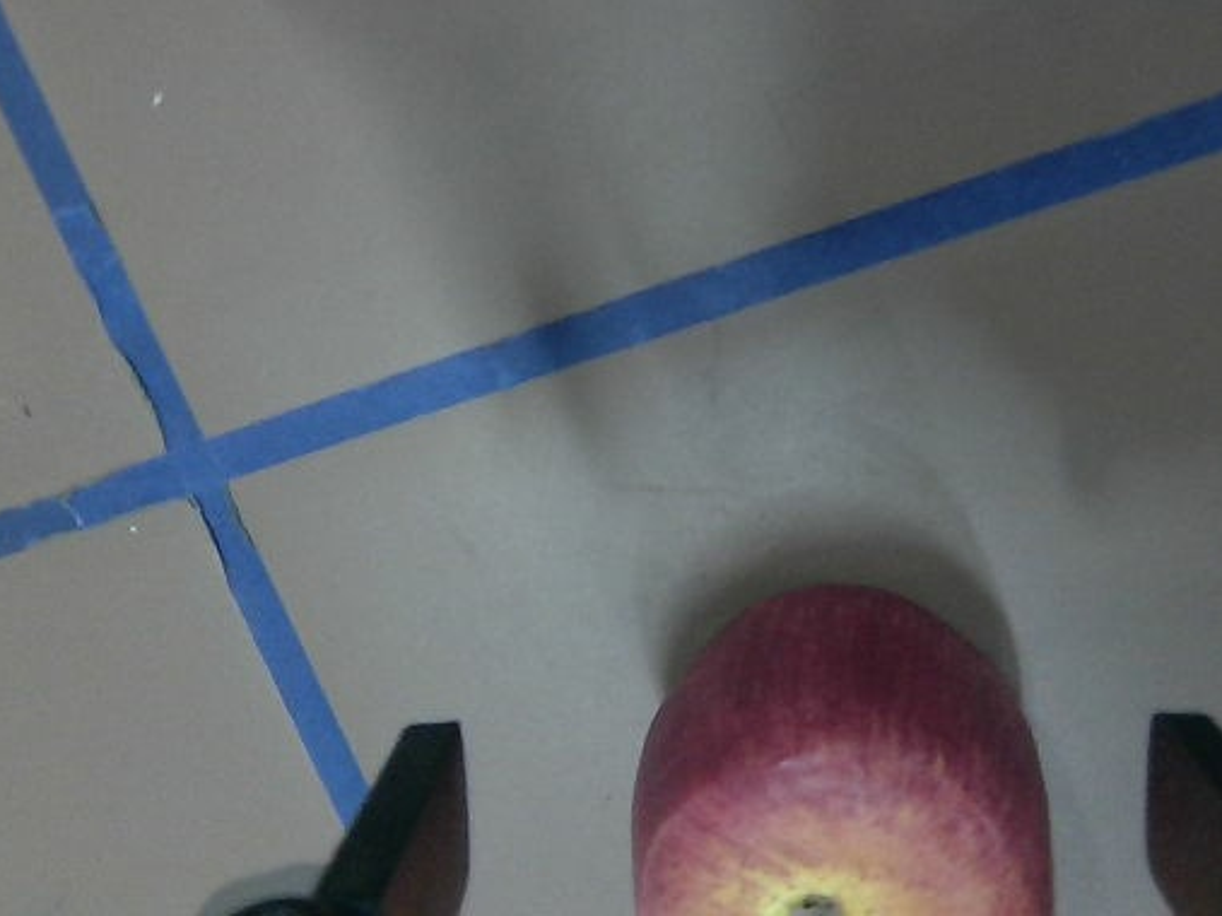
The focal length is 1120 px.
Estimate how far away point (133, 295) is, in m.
0.205
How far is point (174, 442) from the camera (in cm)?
21.1
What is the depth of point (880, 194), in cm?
19.1
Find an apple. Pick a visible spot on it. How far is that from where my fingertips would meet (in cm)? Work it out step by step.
Where the fingertips would meet: at (799, 742), depth ≈ 16.0 cm
Apple: at (842, 758), depth ≈ 15.8 cm
Ahead = object depth - fingertip depth = 15.8 - 16.0 = -0.2 cm
Right of the fingertips ≈ 0.6 cm
Down from the fingertips ≈ 0.1 cm
Distance = √(ahead² + right² + down²) = √((-0.2)² + 0.6² + 0.1²) = 0.6 cm
